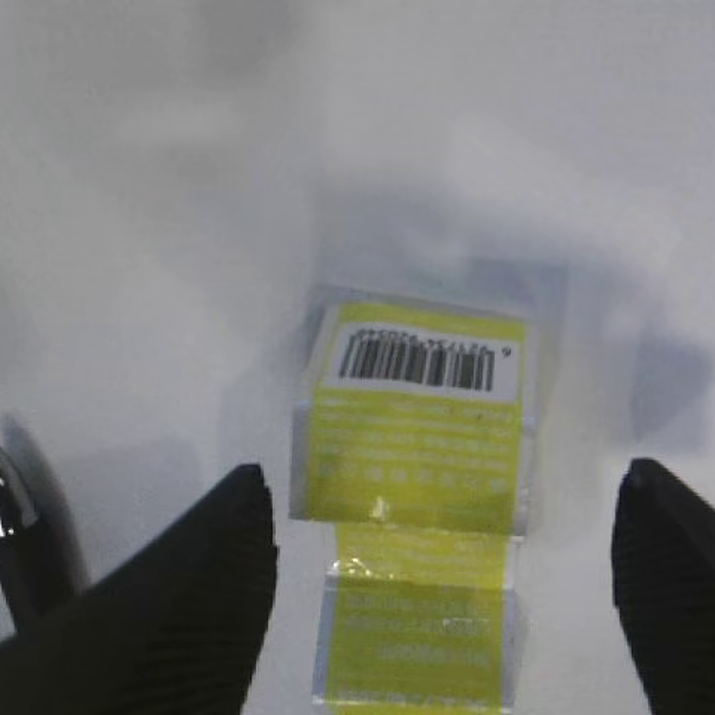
**Up or down relative to the camera picture to get the arm pointing at the black pen?**
Down.

**Is the black pen on the left or right of the gripper as seen in the photo?**
Left.

**Estimate how much forward motion is left before the fingertips come level with the black pen.**
Approximately 15mm.

